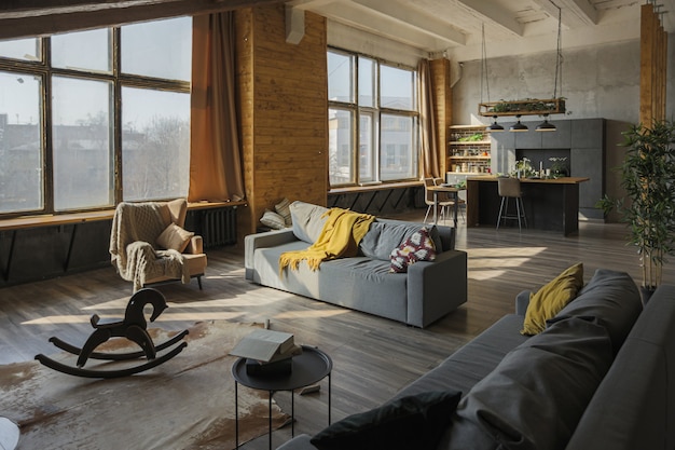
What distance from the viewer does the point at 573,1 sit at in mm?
9203

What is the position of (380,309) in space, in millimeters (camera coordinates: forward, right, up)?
(4762, 374, -739)

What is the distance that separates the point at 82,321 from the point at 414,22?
8.57m

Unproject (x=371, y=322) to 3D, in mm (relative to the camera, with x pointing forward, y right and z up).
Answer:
(4715, 295, -844)

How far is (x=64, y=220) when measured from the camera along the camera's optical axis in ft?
20.2

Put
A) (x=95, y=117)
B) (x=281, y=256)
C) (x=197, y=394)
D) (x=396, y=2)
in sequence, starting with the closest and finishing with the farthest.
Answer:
(x=197, y=394), (x=281, y=256), (x=95, y=117), (x=396, y=2)

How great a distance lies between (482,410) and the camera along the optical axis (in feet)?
4.60

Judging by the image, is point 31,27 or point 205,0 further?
point 205,0

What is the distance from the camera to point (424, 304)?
446 centimetres

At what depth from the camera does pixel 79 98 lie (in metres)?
6.76

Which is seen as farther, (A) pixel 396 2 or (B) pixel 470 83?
(B) pixel 470 83

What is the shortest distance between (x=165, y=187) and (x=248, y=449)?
5748 millimetres

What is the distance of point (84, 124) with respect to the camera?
22.5 feet

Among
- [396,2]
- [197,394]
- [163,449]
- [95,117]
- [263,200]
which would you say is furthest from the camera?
[396,2]

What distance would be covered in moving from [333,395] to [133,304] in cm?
145

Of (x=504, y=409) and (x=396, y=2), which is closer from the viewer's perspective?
(x=504, y=409)

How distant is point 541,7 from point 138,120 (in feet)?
23.1

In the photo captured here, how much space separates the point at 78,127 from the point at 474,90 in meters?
9.30

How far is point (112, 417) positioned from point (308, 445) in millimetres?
1855

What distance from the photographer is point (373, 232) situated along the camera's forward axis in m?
5.45

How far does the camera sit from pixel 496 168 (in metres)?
12.4

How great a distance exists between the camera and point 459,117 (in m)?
13.4

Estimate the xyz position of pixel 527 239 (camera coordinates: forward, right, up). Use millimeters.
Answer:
(8930, 3135, -231)
